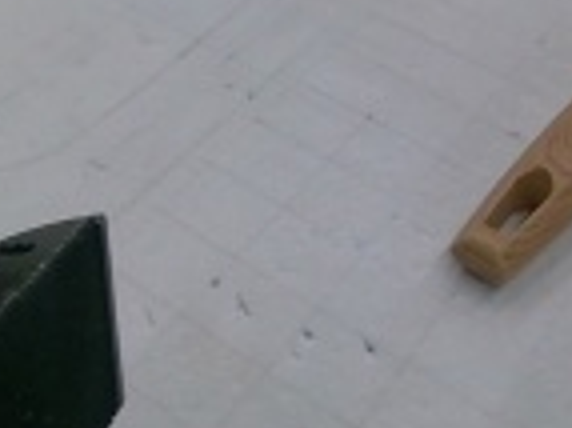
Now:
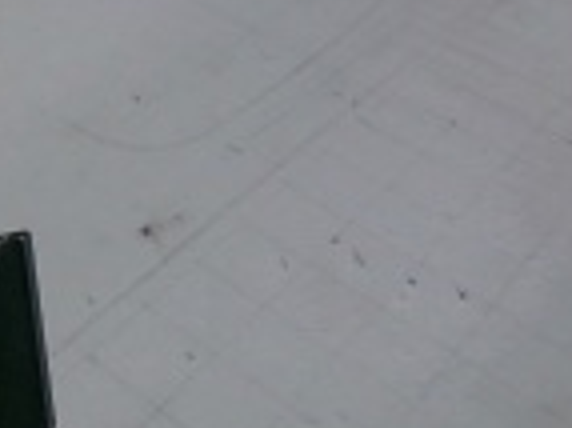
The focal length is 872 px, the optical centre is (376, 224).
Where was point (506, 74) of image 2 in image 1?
[437, 48]
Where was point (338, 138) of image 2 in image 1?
[227, 143]
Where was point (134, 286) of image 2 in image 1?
out of view
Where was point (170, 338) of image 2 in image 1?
out of view
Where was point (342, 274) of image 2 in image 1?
[220, 328]
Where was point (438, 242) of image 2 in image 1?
[343, 277]
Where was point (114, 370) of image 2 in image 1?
out of view
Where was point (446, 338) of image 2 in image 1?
[346, 409]
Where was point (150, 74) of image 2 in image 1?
out of view
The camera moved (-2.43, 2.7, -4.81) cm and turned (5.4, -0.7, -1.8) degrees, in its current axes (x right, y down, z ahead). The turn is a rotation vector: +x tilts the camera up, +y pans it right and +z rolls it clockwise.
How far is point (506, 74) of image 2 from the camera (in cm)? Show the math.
Match in image 1: (437, 48)
Lens distortion: small
With the camera's turn undone = (437, 48) rotated by (-5.4, 0.7, 1.8) degrees = (451, 134)
Parallax in y = 134 - 74 = 60 px
Pixels from centre = 134 - 224 = -90 px
Depth = (focal length * move down - pixels from centre * move ahead) / parallax = (872 * 2.7 - (-90) * (-4.81)) / 60 = (2354.4 - 432.9) / 60 = 1921.5 / 60 = 32.0 cm
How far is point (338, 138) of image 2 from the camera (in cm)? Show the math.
Match in image 1: (227, 143)
Lens distortion: small
With the camera's turn undone = (227, 143) rotated by (-5.4, 0.7, 1.8) degrees = (240, 221)
Parallax in x = 240 - 338 = -98 px
Pixels from centre = 240 - 376 = -136 px
Depth = (focal length * move right - pixels from centre * move ahead) / parallax = (872 * (-2.43) - (-136) * (-4.81)) / (-98) = (-2118.96 - 654.16) / (-98) = -2773.12 / (-98) = 28.3 cm
